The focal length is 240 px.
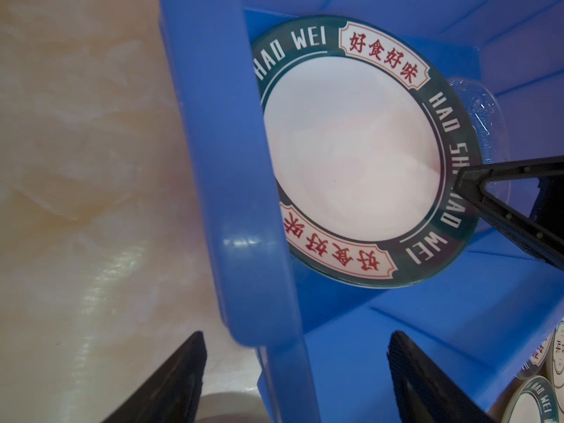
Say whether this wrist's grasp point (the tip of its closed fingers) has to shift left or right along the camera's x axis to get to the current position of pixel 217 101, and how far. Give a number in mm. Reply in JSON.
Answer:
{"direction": "left", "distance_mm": 22}

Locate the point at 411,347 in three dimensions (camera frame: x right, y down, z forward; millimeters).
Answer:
(45, 44, 79)

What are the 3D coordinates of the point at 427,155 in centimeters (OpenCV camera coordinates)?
(11.0, -3.9, 16.9)

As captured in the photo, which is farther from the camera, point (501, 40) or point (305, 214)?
point (501, 40)

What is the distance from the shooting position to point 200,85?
0.059m

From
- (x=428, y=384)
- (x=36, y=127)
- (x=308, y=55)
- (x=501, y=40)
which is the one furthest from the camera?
(x=501, y=40)

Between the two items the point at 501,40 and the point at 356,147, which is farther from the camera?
the point at 501,40

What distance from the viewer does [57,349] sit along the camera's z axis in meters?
0.124

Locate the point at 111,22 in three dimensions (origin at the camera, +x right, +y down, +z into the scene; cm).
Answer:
(-9.1, -9.6, 13.3)

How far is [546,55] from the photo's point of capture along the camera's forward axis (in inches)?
8.48

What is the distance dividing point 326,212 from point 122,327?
12.9 centimetres

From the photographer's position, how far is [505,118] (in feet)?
0.833

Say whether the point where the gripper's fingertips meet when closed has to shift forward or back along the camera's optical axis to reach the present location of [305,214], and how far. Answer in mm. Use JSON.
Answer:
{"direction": "forward", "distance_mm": 54}

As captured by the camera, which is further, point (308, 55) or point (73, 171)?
point (308, 55)

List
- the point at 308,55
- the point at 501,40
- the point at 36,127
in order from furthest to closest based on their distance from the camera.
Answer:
the point at 501,40
the point at 308,55
the point at 36,127

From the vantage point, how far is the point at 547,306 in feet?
0.463

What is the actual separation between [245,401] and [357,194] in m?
0.148

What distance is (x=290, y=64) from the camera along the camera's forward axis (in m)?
0.156

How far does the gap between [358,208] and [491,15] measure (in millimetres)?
236

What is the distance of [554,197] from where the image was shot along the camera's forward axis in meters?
0.140

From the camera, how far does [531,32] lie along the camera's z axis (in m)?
0.222

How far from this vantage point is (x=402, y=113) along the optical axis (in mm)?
174

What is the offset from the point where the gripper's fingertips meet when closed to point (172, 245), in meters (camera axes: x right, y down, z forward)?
(-0.069, -0.031, 0.049)

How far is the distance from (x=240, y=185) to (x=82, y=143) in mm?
116

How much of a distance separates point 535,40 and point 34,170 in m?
0.417

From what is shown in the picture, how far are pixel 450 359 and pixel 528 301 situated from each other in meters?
0.080

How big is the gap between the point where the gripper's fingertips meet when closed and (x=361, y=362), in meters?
0.064
